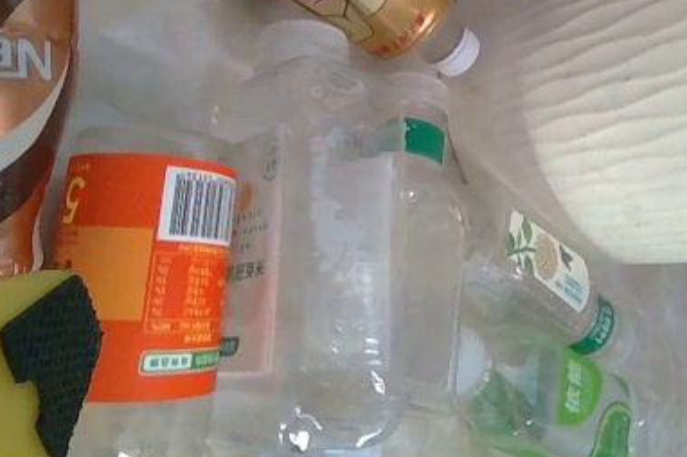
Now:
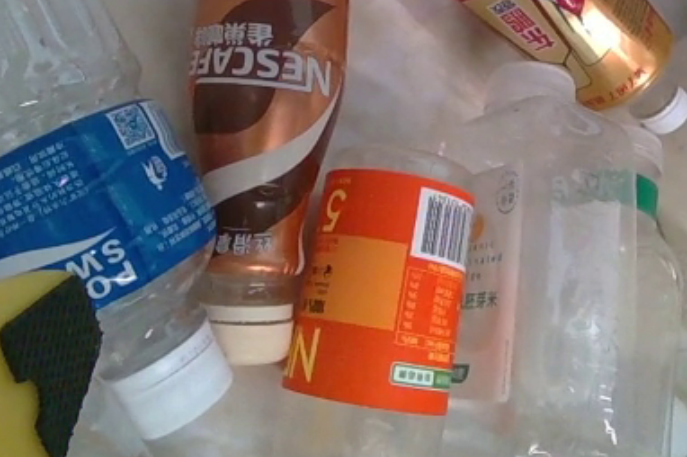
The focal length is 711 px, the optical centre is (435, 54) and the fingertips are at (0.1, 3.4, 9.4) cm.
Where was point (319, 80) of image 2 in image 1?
[35, 63]
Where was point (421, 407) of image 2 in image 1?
[178, 392]
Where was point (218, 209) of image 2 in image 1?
out of view
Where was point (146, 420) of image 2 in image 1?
out of view
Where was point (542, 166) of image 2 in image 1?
[302, 129]
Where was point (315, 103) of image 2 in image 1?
[35, 89]
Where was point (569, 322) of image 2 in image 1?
[333, 284]
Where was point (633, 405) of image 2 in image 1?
[409, 350]
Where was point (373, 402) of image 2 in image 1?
[120, 396]
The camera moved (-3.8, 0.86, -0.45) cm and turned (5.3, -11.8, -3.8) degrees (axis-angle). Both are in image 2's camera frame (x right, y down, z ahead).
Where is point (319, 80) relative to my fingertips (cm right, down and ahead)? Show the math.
Same point in image 1: (35, 63)
Lens distortion: small
Without the rotation = (35, 63) rotated by (-5.3, 11.8, 3.8) degrees = (207, 106)
Shift in x = 207 - 319 = -112 px
Pixels from centre = 207 - 435 = -228 px
Depth = (focal length × move right - pixels from centre × move ahead) / shift = (711 × (-3.8) - (-228) × (-0.45)) / (-112) = (-2701.8 - 102.6) / (-112) = -2804.4 / (-112) = 25.0 cm
Right of the camera = (x - centre x) × depth / focal length = (319 - 435) × 25.0 / 711 = -4.1 cm
Down from the camera = (y - centre y) × depth / focal length = (80 - 54) × 25.0 / 711 = 0.9 cm
From the fingertips = (right, down, depth) - fingertips = (-4.1, 0.9, 25.0) - (0.1, 3.4, 9.4) = (-4.2, -2.5, 15.6) cm
Between the fingers? no
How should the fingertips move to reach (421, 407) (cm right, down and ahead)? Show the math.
Same point in image 1: (178, 392)
Lens distortion: small
Without the rotation = (178, 392) rotated by (-5.3, 11.8, 3.8) degrees = (303, 442)
Shift in x = 303 - 421 = -118 px
Pixels from centre = 303 - 435 = -132 px
Depth = (focal length × move right - pixels from centre × move ahead) / shift = (711 × (-3.8) - (-132) × (-0.45)) / (-118) = (-2701.8 - 59.4) / (-118) = -2761.2 / (-118) = 23.4 cm
Right of the camera = (x - centre x) × depth / focal length = (421 - 435) × 23.4 / 711 = -0.5 cm
Down from the camera = (y - centre y) × depth / focal length = (407 - 54) × 23.4 / 711 = 11.6 cm
From the fingertips = (right, down, depth) - fingertips = (-0.5, 11.6, 23.4) - (0.1, 3.4, 9.4) = (-0.6, 8.2, 14.0) cm
Between the fingers? no
